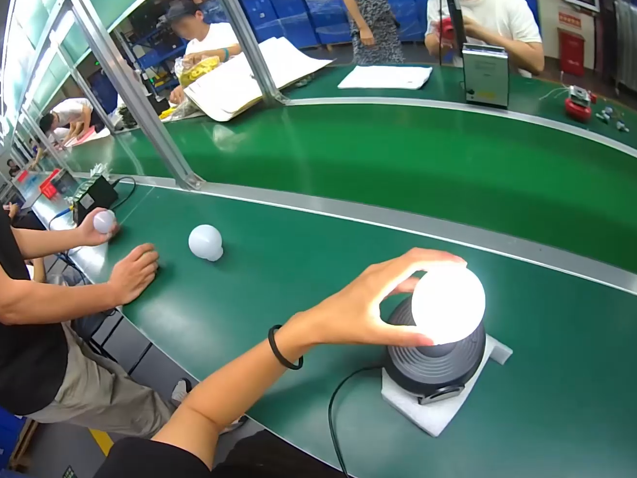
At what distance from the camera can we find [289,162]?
119.5 centimetres

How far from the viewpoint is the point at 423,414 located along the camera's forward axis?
0.846 feet

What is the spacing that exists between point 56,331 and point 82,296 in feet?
0.984

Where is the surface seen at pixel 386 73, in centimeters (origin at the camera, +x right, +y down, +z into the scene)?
(25.5, -57.3, 91.5)

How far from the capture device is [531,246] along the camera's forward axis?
38.2 centimetres

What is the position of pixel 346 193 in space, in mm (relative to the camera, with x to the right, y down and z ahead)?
(124, -195, 1293)

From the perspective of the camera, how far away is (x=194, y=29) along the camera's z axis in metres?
1.265

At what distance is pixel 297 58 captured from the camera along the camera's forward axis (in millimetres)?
1103

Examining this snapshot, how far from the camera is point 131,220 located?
0.737 m

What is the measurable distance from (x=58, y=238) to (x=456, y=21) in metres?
1.280

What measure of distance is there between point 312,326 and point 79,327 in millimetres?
1051

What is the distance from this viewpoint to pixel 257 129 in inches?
43.84

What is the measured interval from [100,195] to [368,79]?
38.46 inches

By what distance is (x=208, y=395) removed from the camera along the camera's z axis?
0.858 ft

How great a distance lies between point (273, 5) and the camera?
11.059ft

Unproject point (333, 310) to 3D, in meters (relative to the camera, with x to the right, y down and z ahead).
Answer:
(0.013, 0.059, 0.246)
